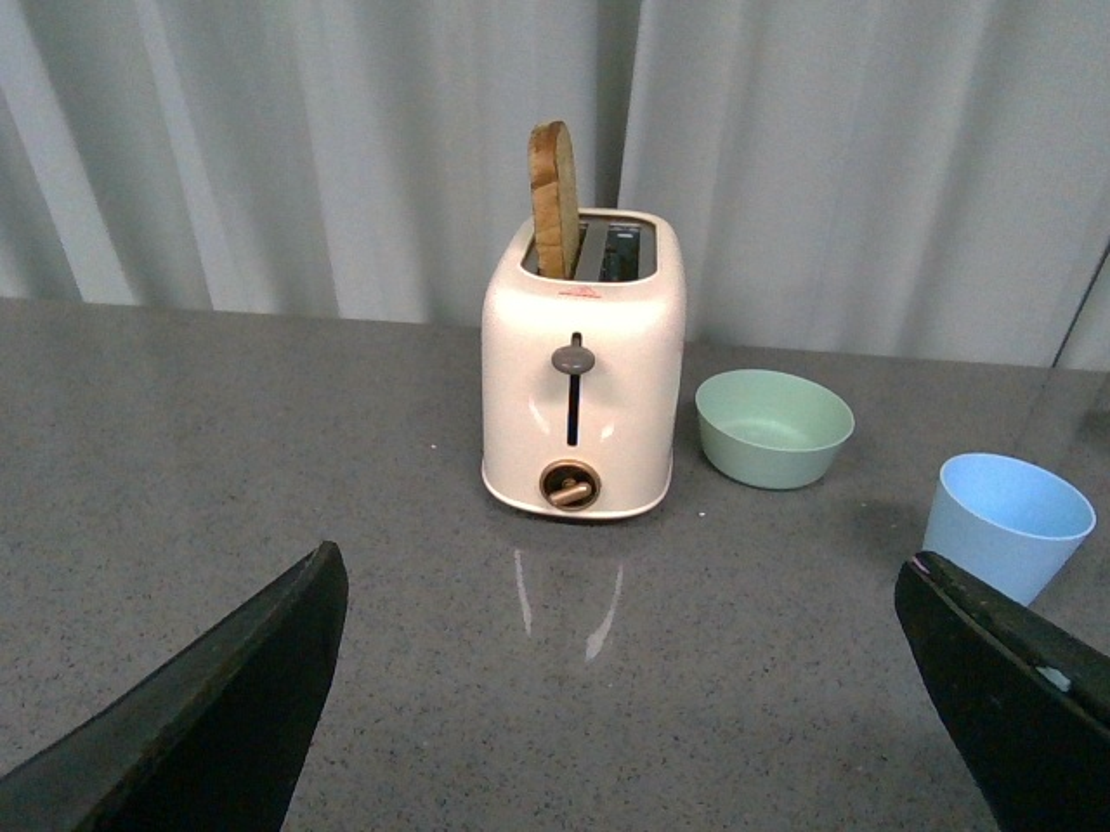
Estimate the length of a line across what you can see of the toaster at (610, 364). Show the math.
Actual size: about 12.1 cm
Edges: (483, 364), (680, 364)
Size in the image = 680 - 483 = 197 px
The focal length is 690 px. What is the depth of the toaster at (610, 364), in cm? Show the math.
Depth = focal length * actual size / size in the image = 690 * 12.1 / 197 = 42.4 cm
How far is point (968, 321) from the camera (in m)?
0.706
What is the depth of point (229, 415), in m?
0.595
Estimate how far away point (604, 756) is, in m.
0.334
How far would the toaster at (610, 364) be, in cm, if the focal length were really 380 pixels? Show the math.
Depth = focal length * actual size / size in the image = 380 * 12.1 / 197 = 23.3 cm
